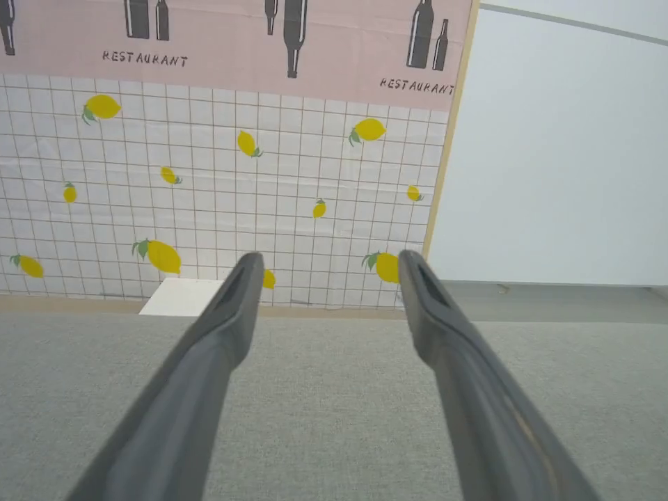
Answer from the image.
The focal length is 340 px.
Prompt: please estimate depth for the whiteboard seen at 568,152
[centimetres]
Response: 106.8

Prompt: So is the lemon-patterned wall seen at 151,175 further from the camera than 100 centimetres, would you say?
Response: No.

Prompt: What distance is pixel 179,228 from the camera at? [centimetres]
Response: 83.9

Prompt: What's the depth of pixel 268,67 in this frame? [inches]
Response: 28.4

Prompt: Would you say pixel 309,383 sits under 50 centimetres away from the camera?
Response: Yes.

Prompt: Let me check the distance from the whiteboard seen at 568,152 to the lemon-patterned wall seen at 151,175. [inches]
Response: 47.3

